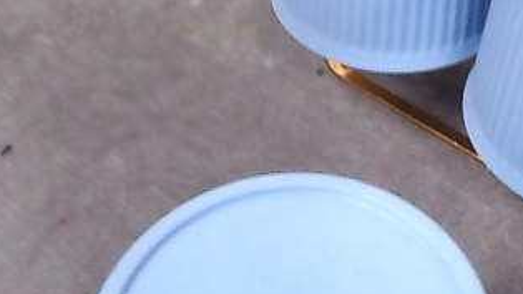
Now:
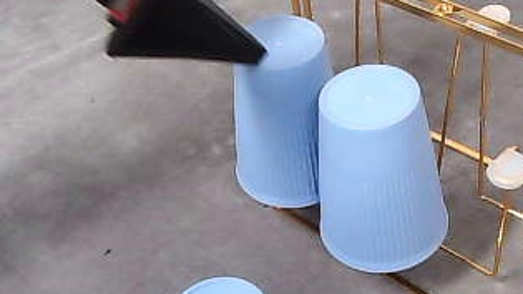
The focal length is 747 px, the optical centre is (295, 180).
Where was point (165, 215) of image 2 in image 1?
[122, 83]
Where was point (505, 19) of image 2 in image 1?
out of view
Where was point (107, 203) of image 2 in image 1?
[11, 57]
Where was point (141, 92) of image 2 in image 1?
out of view
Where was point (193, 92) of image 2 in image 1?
out of view
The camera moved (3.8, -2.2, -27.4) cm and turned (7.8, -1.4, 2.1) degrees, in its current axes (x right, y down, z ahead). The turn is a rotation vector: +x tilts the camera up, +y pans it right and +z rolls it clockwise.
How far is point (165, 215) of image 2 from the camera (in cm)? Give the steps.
Same point in image 1: (122, 83)
Lens distortion: small
Corrected for the turn = (122, 83) rotated by (-7.8, 1.4, -2.1) degrees = (141, 191)
Shift in x = 141 - 165 = -24 px
Pixels from centre = 141 - 295 = -154 px
Depth = (focal length * move right - pixels from centre * move ahead) / shift = (747 * 3.8 - (-154) * (-27.4)) / (-24) = (2838.6 - 4219.6) / (-24) = -1381 / (-24) = 57.5 cm
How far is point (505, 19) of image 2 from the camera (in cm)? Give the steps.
Same point in image 1: out of view, so can't triangulate
Estimated depth ~ 44.6 cm
